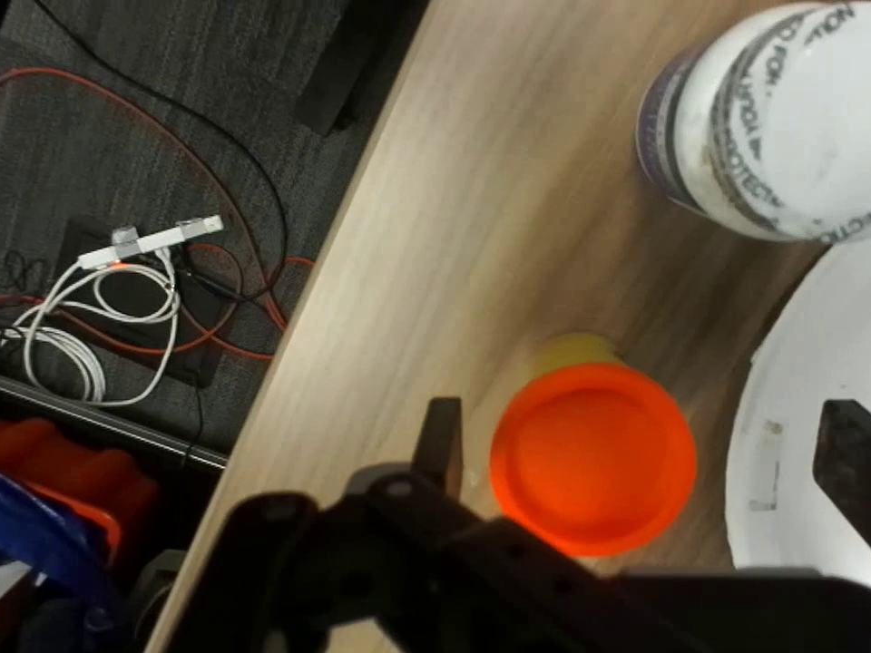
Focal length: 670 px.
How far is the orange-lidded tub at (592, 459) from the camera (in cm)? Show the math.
True span ≈ 5.1 cm
Opposite edges: (511, 399), (682, 509)
Span in pixels = √((682 − 511)² + (509 − 399)²) = 203 px
Depth = focal length × true span / span in pixels = 670 × 5.1 / 203 = 16.8 cm
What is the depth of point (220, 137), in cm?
121.1
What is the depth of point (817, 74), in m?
0.11
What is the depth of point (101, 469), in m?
1.19
